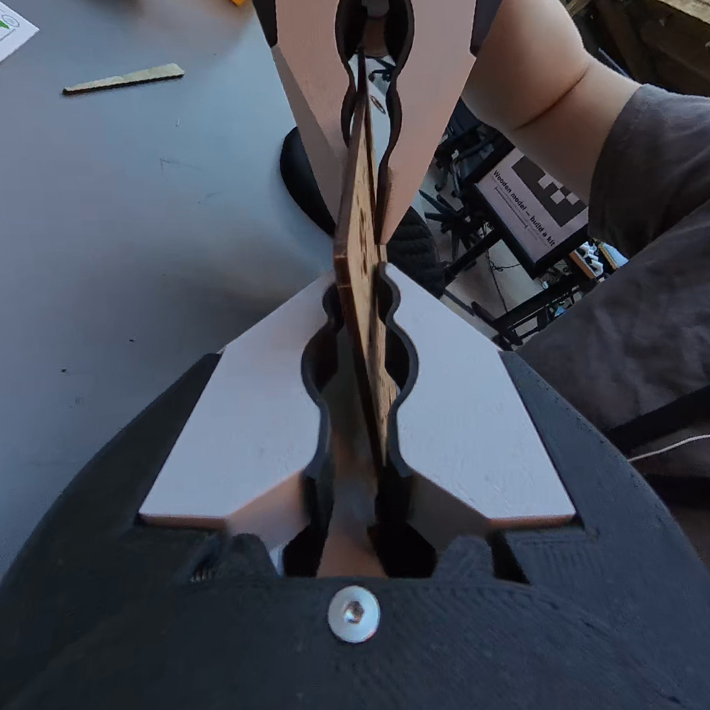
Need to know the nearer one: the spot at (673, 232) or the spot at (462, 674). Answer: The spot at (673, 232) and the spot at (462, 674) differ in depth, and the closer of them is the spot at (462, 674).
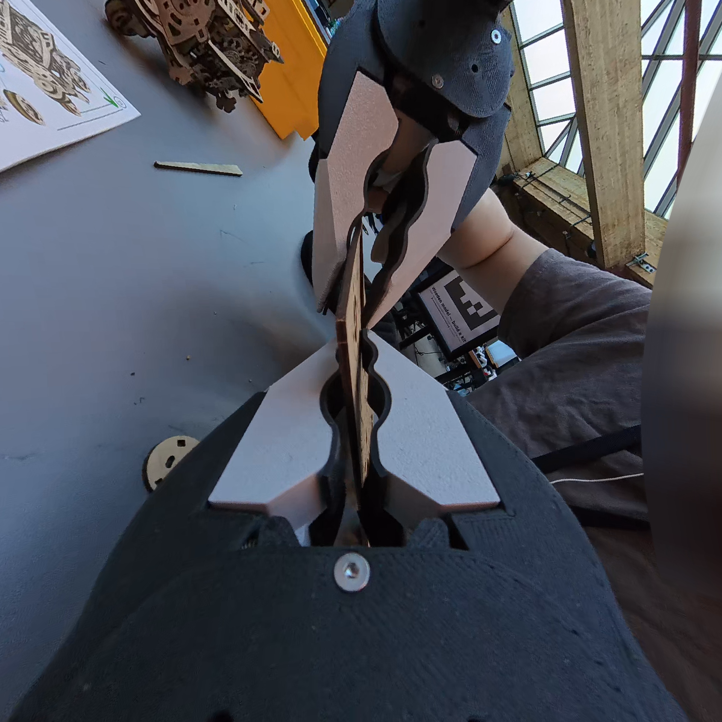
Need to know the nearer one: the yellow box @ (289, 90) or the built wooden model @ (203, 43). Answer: The yellow box @ (289, 90) and the built wooden model @ (203, 43) differ in depth, and the closer of them is the built wooden model.
